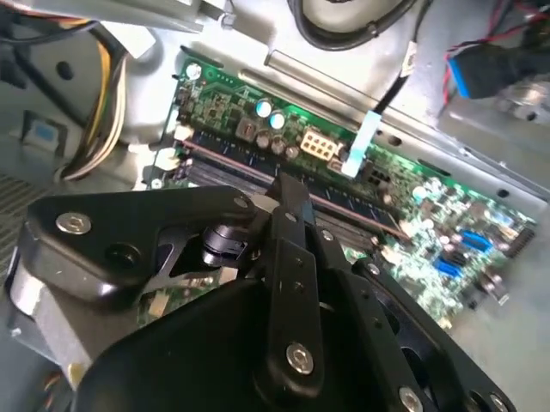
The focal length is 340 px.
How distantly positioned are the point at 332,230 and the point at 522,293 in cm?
12.9

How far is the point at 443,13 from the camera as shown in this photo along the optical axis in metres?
0.18

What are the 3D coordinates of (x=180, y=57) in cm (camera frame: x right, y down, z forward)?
(-5.3, -8.4, 19.1)

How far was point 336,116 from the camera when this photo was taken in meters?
0.20

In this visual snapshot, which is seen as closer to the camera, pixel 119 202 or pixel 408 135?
pixel 119 202

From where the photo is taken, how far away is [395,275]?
238 mm

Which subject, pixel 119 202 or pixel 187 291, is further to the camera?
pixel 187 291

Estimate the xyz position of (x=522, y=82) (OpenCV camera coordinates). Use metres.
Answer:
(0.100, -0.050, 0.136)

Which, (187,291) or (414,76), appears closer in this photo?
(414,76)

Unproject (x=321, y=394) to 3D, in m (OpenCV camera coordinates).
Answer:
(0.009, 0.036, 0.064)

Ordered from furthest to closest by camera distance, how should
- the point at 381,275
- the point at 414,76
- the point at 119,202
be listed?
1. the point at 414,76
2. the point at 381,275
3. the point at 119,202

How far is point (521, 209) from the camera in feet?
0.73

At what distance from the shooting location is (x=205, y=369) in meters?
0.06

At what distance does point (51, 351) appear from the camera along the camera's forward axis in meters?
0.07

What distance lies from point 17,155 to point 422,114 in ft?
0.81

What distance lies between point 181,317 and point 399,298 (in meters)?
0.07

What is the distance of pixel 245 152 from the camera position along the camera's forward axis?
18.9 centimetres

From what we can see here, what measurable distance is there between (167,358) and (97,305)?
0.061ft

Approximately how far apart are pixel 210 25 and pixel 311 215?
12.2cm

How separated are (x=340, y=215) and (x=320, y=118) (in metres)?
0.06

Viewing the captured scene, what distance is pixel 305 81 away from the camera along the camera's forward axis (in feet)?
0.65

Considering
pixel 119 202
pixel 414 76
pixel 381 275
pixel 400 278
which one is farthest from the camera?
pixel 400 278

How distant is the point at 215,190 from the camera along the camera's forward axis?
4.29 inches
